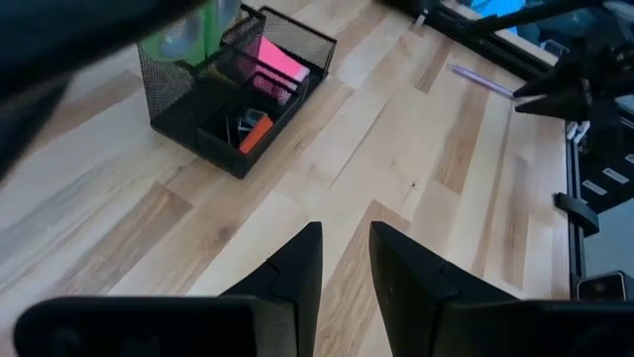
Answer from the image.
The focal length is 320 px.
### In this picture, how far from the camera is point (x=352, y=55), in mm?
Estimated at 479mm.

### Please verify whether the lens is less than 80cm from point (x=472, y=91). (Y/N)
Y

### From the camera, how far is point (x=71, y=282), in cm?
It's about 21.9cm away.

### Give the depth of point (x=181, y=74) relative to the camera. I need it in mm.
Close to 249mm.

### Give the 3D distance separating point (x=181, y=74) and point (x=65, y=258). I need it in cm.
approx 15.8cm

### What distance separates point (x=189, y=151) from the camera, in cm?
It's roughly 30.5cm from the lens.

